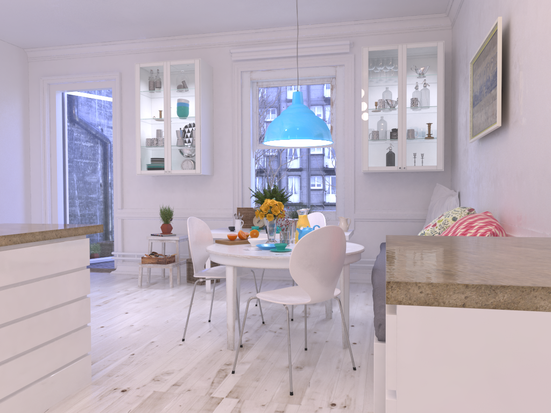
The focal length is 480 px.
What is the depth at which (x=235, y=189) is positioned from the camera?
5.75 metres

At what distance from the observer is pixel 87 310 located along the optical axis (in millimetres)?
2555

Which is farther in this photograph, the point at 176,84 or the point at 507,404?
the point at 176,84

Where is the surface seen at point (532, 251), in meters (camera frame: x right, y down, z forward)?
(0.73, 0.13, 1.36)

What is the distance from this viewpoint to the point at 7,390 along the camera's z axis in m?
2.01

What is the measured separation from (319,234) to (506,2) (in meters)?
1.81

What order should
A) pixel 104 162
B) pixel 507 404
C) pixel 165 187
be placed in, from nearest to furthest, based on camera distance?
pixel 507 404 < pixel 165 187 < pixel 104 162

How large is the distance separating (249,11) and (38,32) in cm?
260

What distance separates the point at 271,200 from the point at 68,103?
428 centimetres

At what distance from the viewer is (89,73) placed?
240 inches

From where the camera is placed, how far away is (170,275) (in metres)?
5.14

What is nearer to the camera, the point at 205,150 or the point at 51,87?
the point at 205,150

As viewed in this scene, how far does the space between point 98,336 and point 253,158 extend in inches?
120

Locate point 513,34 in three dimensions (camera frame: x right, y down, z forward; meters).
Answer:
(1.34, -0.96, 2.68)

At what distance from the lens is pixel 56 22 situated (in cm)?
531

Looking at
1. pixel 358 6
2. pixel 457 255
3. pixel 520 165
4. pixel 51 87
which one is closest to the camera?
pixel 457 255

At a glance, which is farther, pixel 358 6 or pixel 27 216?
pixel 27 216

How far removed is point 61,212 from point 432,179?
15.7 ft

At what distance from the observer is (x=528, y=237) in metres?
1.78

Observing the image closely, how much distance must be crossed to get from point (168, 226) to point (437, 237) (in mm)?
4057

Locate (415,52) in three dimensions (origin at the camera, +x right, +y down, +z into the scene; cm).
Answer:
(143, -157, 487)

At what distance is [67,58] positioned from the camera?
245 inches

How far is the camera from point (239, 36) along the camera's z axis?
5672 mm
